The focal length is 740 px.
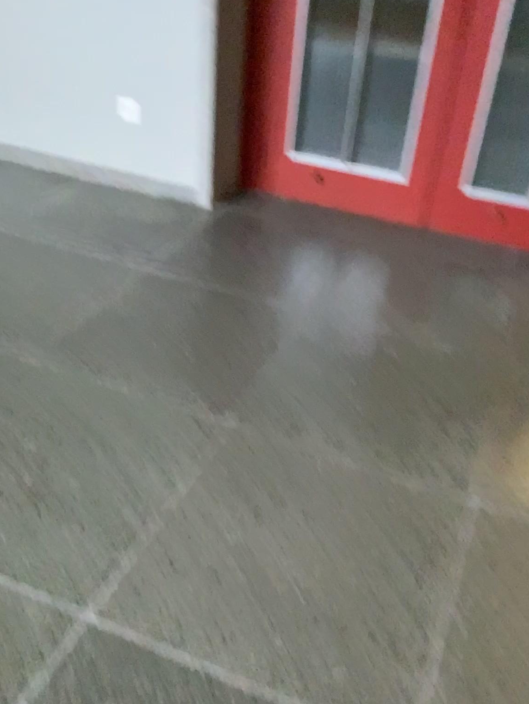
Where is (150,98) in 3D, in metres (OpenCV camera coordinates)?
(-0.49, -1.09, 3.15)

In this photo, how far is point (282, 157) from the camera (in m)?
3.33

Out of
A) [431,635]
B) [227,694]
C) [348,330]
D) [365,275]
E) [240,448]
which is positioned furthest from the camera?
[365,275]

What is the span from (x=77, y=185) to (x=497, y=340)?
1994 mm

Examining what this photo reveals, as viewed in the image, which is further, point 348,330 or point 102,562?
point 348,330

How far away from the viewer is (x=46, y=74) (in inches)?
130

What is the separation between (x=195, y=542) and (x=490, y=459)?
84 centimetres

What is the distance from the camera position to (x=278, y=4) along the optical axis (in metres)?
3.04

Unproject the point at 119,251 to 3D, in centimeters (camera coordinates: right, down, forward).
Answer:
(-56, -39, 285)

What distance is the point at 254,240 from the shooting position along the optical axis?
9.90 feet

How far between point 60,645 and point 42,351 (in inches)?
41.2

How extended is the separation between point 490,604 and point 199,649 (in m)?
0.63

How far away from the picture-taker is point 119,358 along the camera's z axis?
226cm

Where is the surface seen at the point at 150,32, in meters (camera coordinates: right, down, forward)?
(-0.47, -1.31, 3.00)

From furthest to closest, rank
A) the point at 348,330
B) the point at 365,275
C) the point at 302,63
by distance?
the point at 302,63
the point at 365,275
the point at 348,330

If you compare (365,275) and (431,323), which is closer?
(431,323)

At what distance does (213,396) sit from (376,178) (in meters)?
1.53

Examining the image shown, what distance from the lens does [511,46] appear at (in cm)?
277

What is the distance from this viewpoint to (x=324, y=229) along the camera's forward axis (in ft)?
10.3

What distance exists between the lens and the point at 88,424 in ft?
6.54

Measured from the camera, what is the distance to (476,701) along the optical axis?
4.58ft

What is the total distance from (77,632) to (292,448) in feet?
2.42

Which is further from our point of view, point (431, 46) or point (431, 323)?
point (431, 46)
